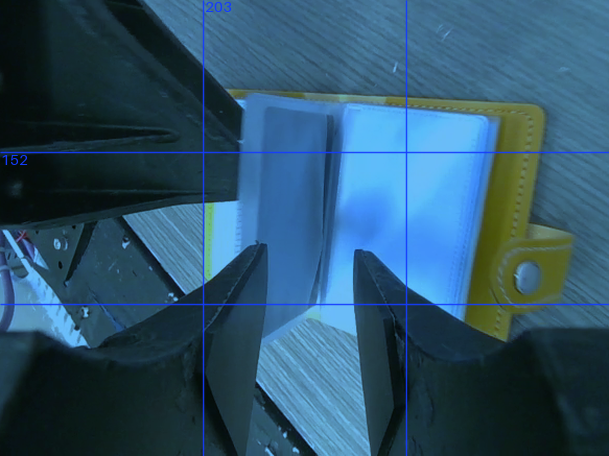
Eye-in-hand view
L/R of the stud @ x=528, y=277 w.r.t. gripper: Right.
